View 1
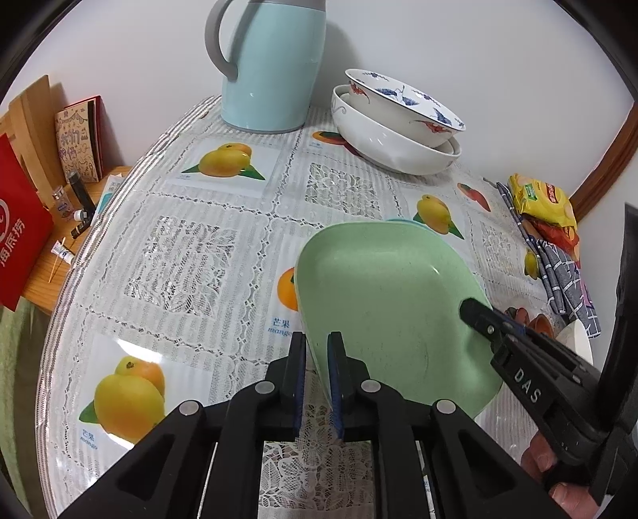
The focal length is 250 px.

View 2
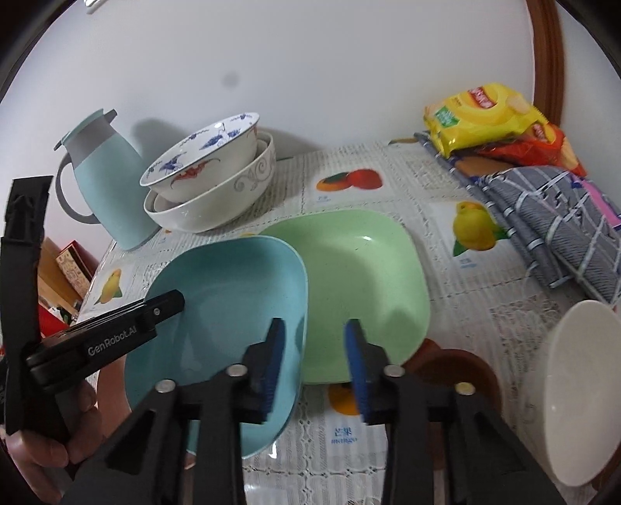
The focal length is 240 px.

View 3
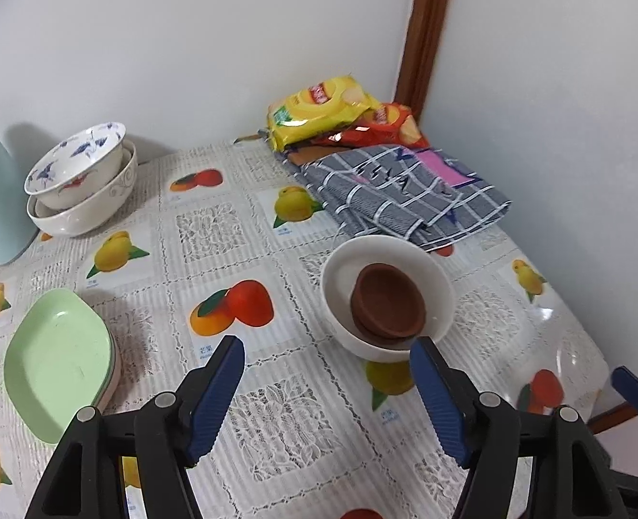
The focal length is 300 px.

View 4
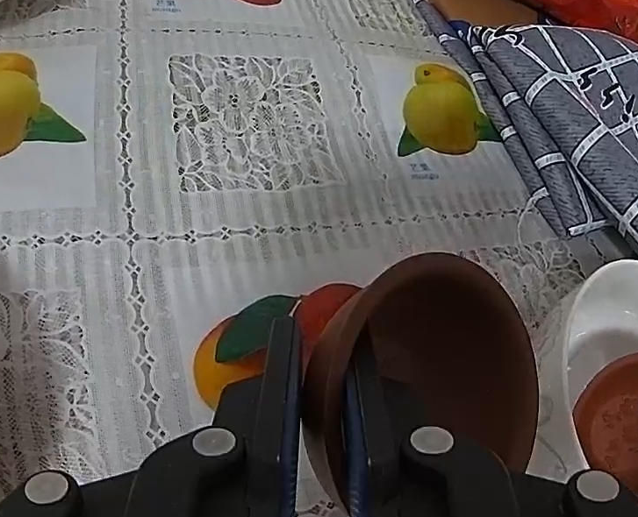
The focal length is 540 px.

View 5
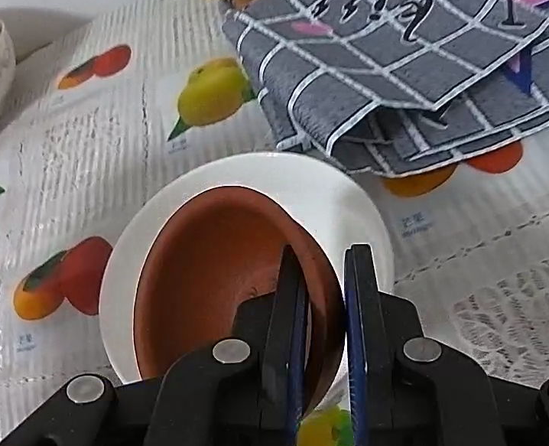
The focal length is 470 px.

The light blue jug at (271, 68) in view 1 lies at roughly 201 mm from the camera.
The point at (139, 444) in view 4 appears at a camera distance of 178 mm.
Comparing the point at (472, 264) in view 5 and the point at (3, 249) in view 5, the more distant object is the point at (3, 249) in view 5.
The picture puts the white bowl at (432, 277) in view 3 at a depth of 266 mm.
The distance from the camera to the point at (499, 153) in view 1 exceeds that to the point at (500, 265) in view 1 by 107 mm.
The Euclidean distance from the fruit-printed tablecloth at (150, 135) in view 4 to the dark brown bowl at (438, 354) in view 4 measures 167 mm.
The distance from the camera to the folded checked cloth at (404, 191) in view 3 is 386 mm.
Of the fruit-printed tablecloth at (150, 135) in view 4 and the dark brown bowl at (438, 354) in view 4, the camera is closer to the dark brown bowl.
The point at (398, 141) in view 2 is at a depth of 347 mm.
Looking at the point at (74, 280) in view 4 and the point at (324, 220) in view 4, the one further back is the point at (324, 220) in view 4.
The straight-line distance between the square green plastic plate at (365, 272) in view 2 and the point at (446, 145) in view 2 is 216 mm.
